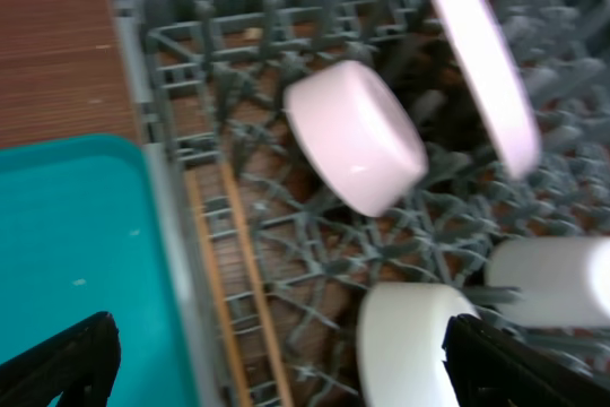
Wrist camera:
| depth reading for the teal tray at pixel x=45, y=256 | 11.6 inches |
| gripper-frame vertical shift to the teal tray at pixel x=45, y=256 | Down 3.6 inches |
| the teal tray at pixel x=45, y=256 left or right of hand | Left |
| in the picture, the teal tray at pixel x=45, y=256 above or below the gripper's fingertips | Above |
